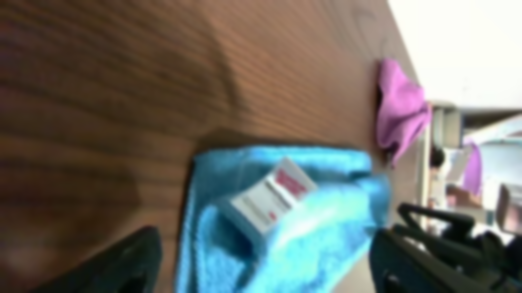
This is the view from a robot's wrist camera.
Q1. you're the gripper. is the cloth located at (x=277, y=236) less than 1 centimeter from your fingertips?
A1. no

